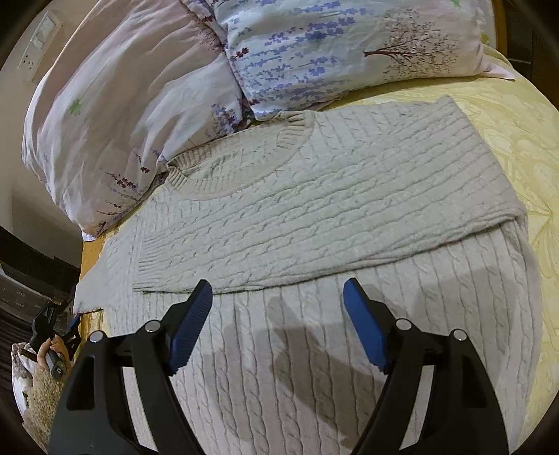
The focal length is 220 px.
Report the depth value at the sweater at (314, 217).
about 16.5 cm

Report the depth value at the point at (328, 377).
about 11.0 cm

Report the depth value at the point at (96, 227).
about 36.5 cm

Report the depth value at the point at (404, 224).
about 13.2 cm

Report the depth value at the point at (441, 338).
about 6.2 cm

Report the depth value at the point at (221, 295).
about 17.0 cm

